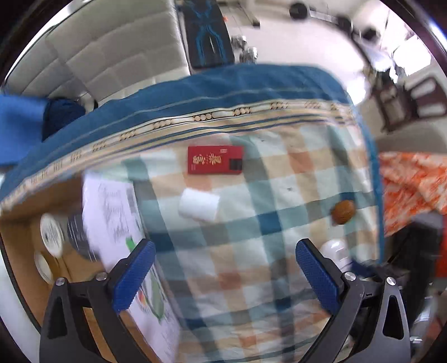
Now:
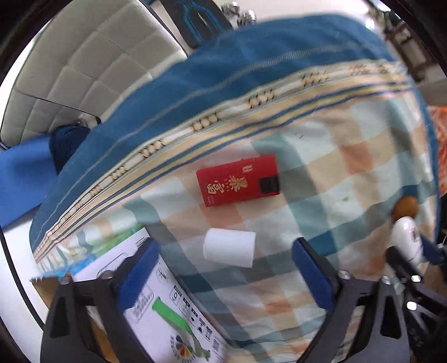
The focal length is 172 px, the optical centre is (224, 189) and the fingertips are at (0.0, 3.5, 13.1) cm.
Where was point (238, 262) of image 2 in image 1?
[203, 217]
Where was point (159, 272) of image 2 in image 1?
[135, 221]
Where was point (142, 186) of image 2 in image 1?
[144, 148]
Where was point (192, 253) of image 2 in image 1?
[166, 210]
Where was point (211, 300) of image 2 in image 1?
[170, 262]
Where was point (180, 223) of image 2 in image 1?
[164, 183]
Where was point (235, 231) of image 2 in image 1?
[205, 193]
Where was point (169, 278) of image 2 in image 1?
[140, 230]
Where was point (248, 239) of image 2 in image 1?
[213, 200]
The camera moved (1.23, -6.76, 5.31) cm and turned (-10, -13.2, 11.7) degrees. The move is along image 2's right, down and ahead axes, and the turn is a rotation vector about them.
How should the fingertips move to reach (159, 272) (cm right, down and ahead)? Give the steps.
In image 1: (135, 221)
Lens distortion: too large to triangulate
Depth by eye ≈ 15.8 cm
Right of the camera ≈ -6.8 cm
Down from the camera ≈ 8.8 cm
Offset = (right, down, depth) − fingertips = (-6.8, 8.8, 15.8) − (0.0, 3.5, 13.1) = (-6.8, 5.3, 2.7) cm
Between the fingers? no
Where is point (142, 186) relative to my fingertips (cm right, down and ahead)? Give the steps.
In image 1: (144, 148)
Lens distortion: significant, but it mostly cancels in the depth
Without the rotation = (144, 148) rotated by (10, 13.2, -11.7) degrees = (176, 133)
Disparity in y = 133 − 186 = -53 px
Pixels from centre = 133 − 189 = -56 px
Depth = (focal length × move down − pixels from centre × move ahead) ÷ disparity = (172 × (-6.76) − (-56) × 5.31) ÷ (-53) = (-1162.72 − (-297.36)) ÷ (-53) = -865.36 ÷ (-53) = 16.3 cm
Right of the camera ≈ -8.5 cm
Down from the camera ≈ -0.4 cm
Offset = (right, down, depth) − fingertips = (-8.5, -0.4, 16.3) − (0.0, 3.5, 13.1) = (-8.5, -3.9, 3.2) cm
Between the fingers? no
